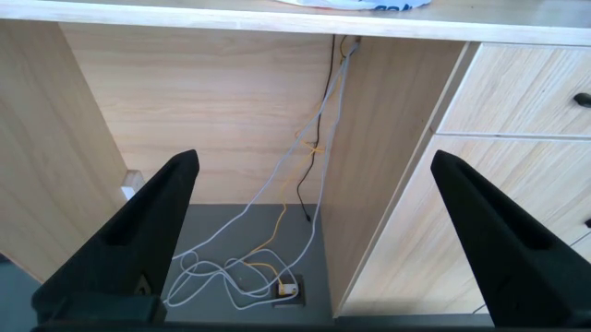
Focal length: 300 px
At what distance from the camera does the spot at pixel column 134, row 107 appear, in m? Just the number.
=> 0.942
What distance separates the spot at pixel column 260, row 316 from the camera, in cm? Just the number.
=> 102.0
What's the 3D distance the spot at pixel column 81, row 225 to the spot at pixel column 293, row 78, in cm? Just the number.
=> 72.8
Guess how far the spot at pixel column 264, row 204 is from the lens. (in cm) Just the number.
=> 128.6
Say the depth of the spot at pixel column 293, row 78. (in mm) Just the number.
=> 885
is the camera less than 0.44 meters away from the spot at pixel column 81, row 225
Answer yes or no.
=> No.
